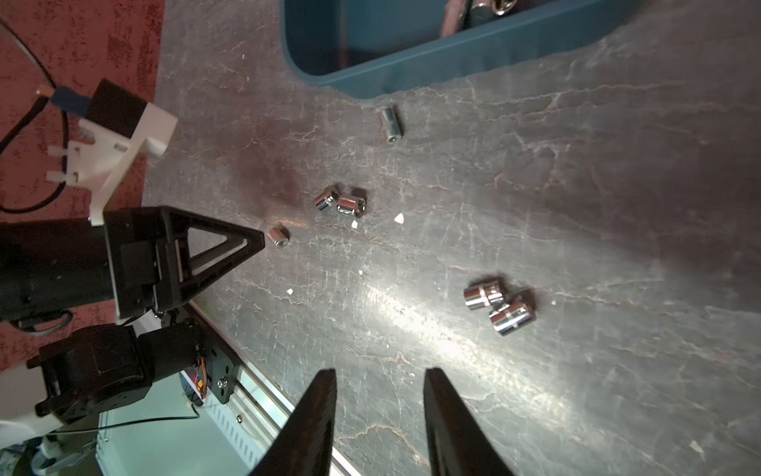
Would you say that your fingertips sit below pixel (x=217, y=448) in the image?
no
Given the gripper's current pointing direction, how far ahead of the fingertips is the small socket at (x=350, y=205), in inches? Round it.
6 inches
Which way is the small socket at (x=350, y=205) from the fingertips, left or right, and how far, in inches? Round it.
1 inch to the left
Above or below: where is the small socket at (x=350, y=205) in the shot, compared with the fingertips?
above
